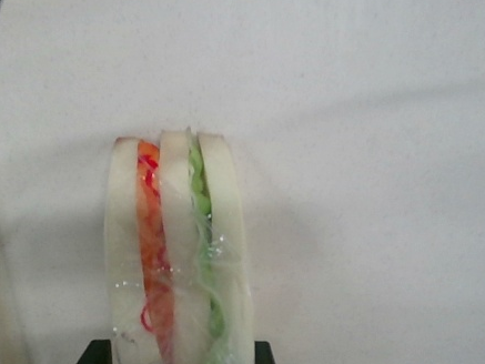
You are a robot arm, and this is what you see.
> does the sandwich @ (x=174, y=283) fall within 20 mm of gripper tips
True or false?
False.
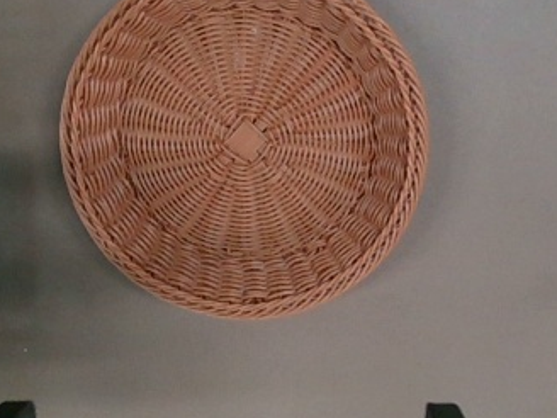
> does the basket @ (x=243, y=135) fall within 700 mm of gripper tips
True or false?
True.
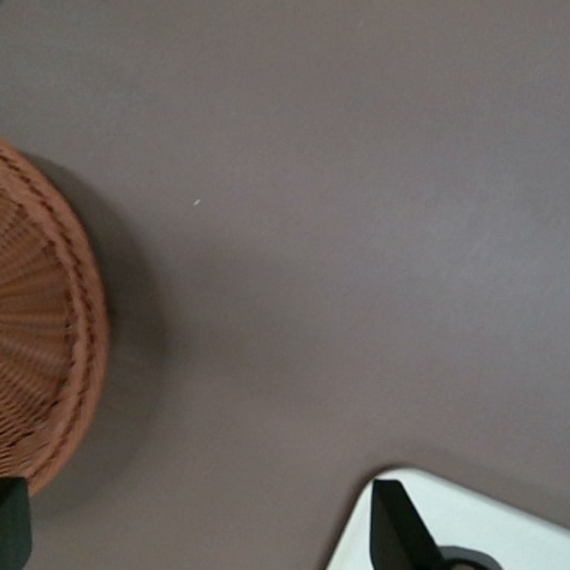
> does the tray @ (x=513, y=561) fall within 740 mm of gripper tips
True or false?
True.
